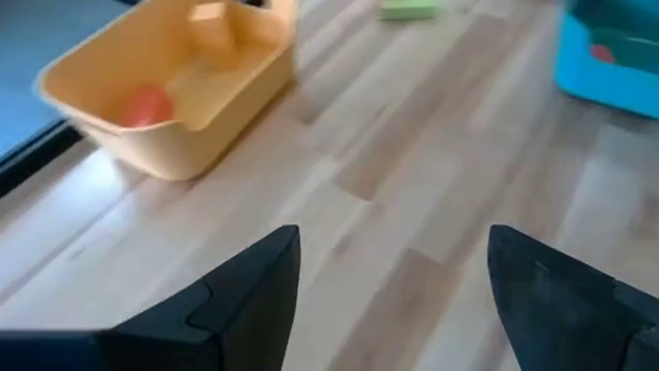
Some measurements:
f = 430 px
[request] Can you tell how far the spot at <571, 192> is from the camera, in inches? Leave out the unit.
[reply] 12.6
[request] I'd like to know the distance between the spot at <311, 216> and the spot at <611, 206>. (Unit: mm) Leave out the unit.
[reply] 226
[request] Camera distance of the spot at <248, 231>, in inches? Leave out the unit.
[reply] 13.3
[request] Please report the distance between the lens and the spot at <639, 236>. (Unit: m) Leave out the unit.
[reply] 0.290
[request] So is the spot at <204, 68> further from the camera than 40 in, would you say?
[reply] No.
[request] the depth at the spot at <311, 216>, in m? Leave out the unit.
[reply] 0.338
